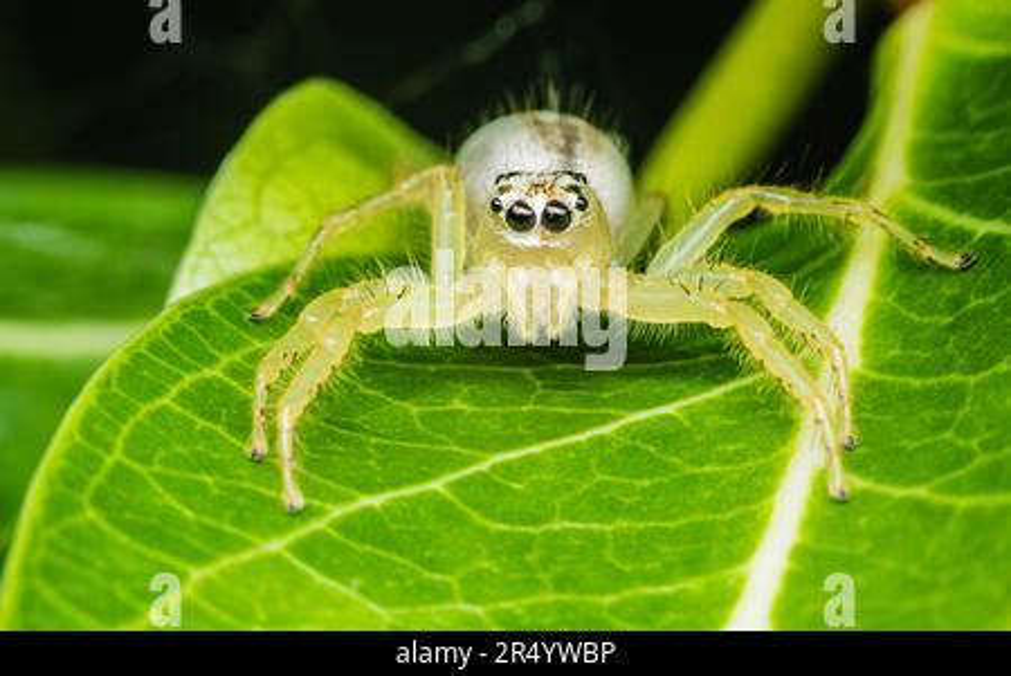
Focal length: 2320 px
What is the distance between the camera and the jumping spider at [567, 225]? 4.1 cm
